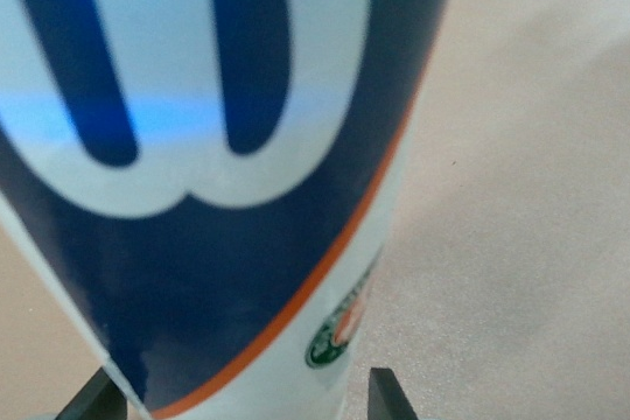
- What's the camera depth reading for the upright can at (239,176)?
- 0.071 m
